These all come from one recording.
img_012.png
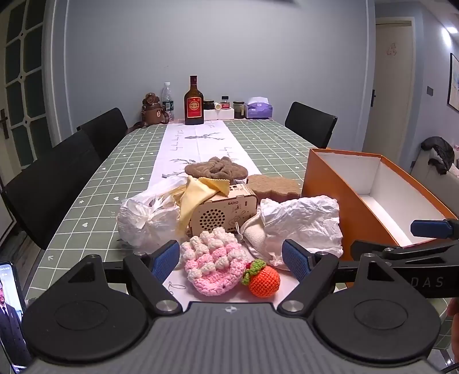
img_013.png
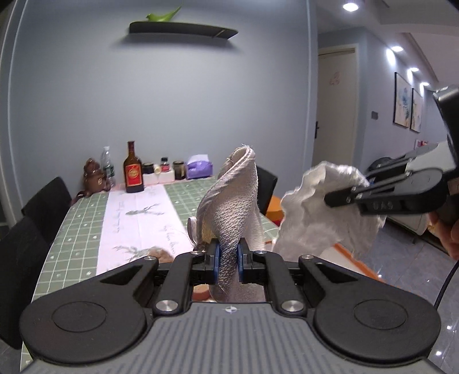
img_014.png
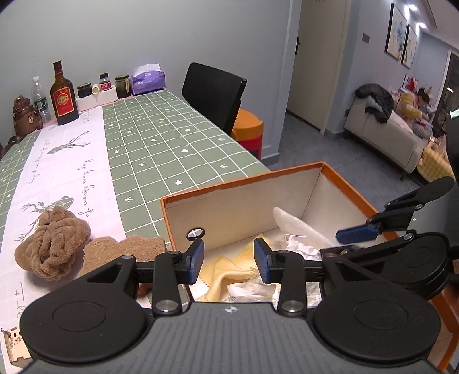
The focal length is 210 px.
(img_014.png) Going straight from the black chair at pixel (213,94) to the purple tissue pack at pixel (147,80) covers 374 mm.
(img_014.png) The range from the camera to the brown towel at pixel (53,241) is 204 mm.
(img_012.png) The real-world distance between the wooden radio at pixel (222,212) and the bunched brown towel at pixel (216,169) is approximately 150 mm.
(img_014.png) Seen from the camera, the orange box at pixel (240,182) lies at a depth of 229 mm.
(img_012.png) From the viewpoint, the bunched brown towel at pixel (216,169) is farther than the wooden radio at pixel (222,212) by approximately 126 mm.
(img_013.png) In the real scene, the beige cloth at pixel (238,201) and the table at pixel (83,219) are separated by 832 mm, point to point.
